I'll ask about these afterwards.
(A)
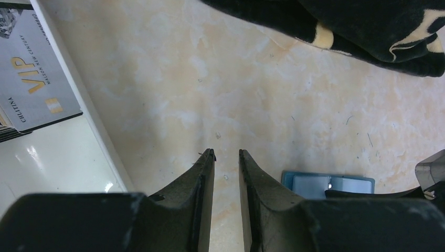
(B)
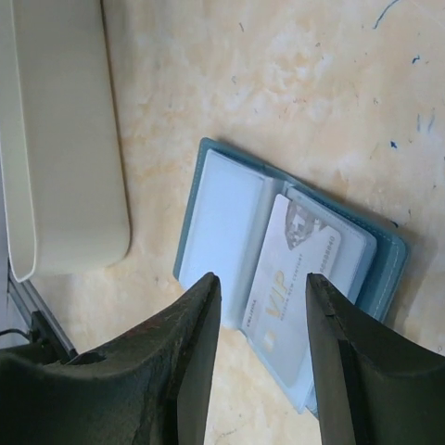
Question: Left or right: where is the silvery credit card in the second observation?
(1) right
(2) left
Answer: 1

